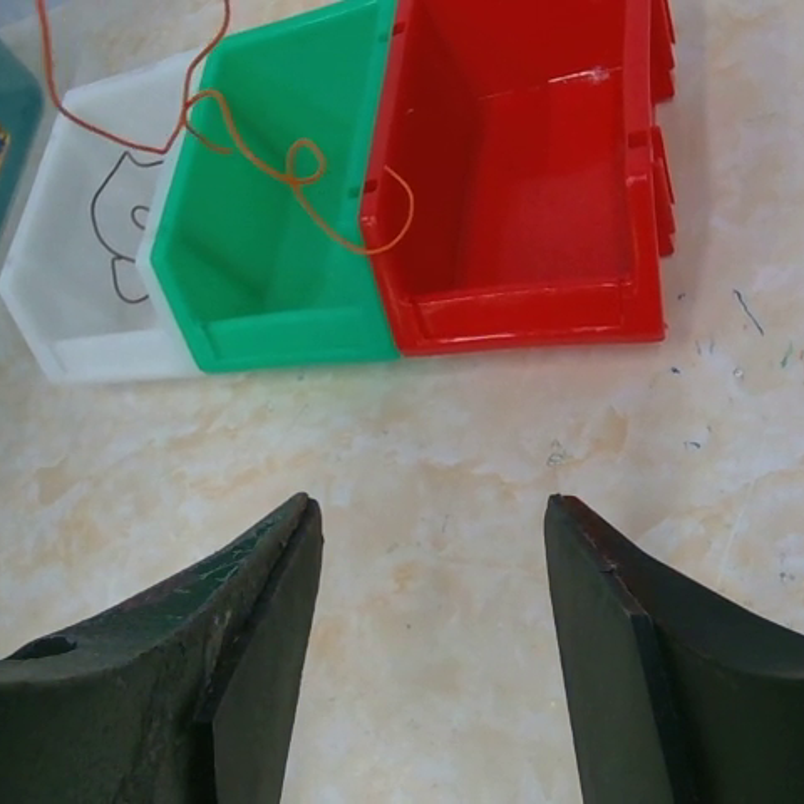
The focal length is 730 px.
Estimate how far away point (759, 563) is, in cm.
27.1
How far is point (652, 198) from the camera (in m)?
0.263
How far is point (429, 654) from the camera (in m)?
0.312
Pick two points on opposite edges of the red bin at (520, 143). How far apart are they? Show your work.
Physical size ~ 12.4 cm
Opposite edges: (367, 177), (667, 177)
Size in pixels = 667 - 367 = 300 px
